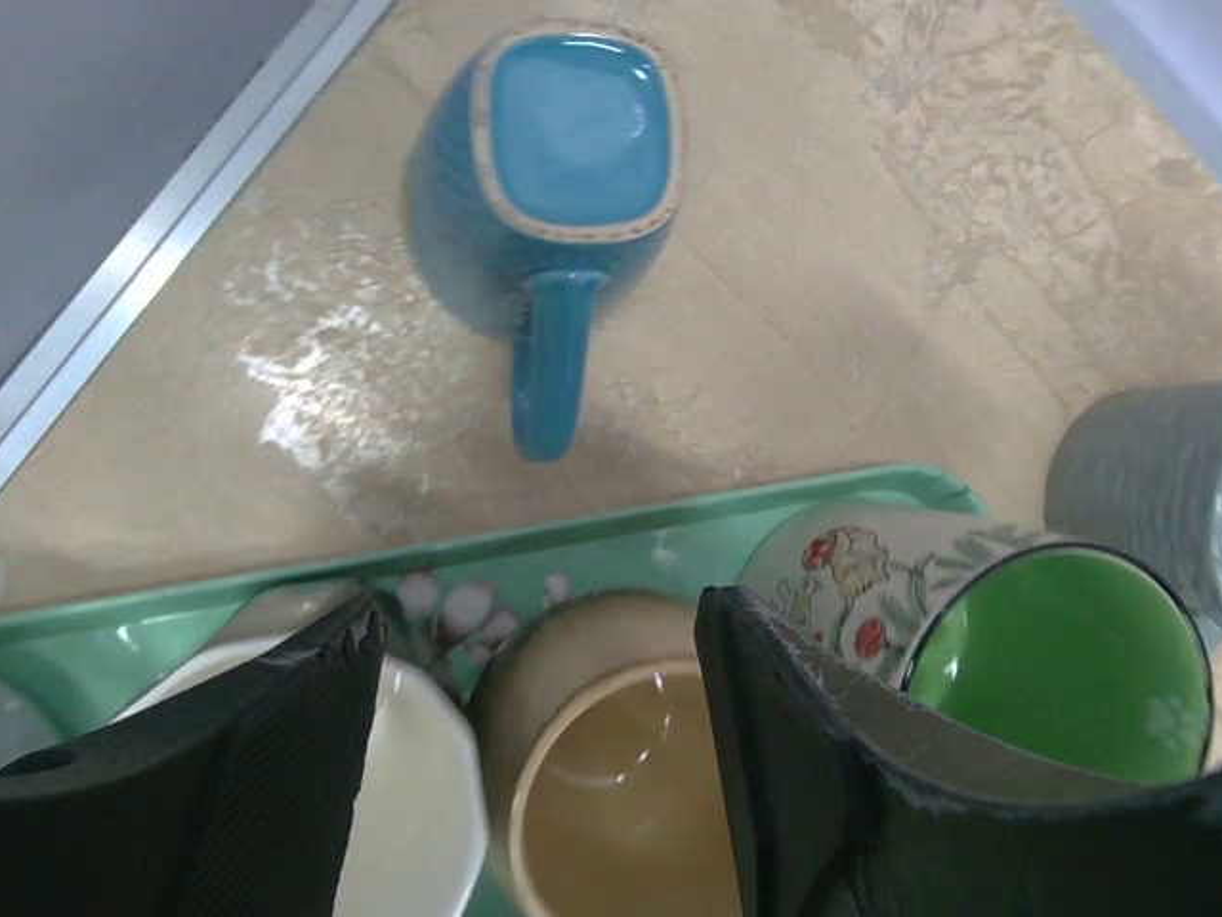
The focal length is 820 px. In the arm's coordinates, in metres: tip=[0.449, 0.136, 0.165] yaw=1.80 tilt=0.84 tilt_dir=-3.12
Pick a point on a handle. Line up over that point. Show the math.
Handle: pixel (552, 335)
Where the gripper would land: (486, 533)
Error right in the picture ≈ 0.010 m
Error up in the picture ≈ 0.057 m
Picture right, in the arm's axes = (cos(yaw), sin(yaw)) = (cos(1.80), sin(1.80)) = (-0.227, 0.974)
Picture up, in the arm's axes = (-sin(yaw), cos(yaw)) = (-0.974, -0.227)
Move = error right * picture right + error up * picture up = 0.010 * (-0.227, 0.974) + 0.057 * (-0.974, -0.227) = (-0.058, -0.003) m
Target = tip + move = (0.449, 0.136) + (-0.058, -0.003) = (0.391, 0.133) m
Distance to move = sqrt((-0.058)^2 + (-0.003)^2) = 0.058 m
Lined up before moving (within 0.02 m)? 0.058 >= 0.02, so no
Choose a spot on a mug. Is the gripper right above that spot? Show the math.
Mug: pixel (1003, 619)
Where the gripper would land: (486, 533)
Error right in the picture ≈ 0.158 m
Error up in the picture ≈ -0.026 m
Picture right, in the arm's axes = (cos(yaw), sin(yaw)) = (cos(1.80), sin(1.80)) = (-0.227, 0.974)
Picture up, in the arm's axes = (-sin(yaw), cos(yaw)) = (-0.974, -0.227)
Move = error right * picture right + error up * picture up = 0.158 * (-0.227, 0.974) + (-0.026) * (-0.974, -0.227) = (-0.011, 0.160) m
Target = tip + move = (0.449, 0.136) + (-0.011, 0.160) = (0.438, 0.296) m
Distance to move = sqrt((-0.011)^2 + 0.160^2) = 0.160 m
Lined up (within 0.02 m)? 0.160 >= 0.02, so no
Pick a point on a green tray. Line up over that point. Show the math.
Green tray: pixel (81, 654)
Where the gripper would land: (486, 533)
Error right in the picture ≈ -0.128 m
Error up in the picture ≈ -0.038 m
Picture right, in the arm's axes = (cos(yaw), sin(yaw)) = (cos(1.80), sin(1.80)) = (-0.227, 0.974)
Picture up, in the arm's axes = (-sin(yaw), cos(yaw)) = (-0.974, -0.227)
Move = error right * picture right + error up * picture up = -0.128 * (-0.227, 0.974) + (-0.038) * (-0.974, -0.227) = (0.066, -0.116) m
Target = tip + move = (0.449, 0.136) + (0.066, -0.116) = (0.515, 0.020) m
Distance to move = sqrt(0.066^2 + (-0.116)^2) = 0.133 m
Lined up before moving (within 0.02 m)? 0.133 >= 0.02, so no
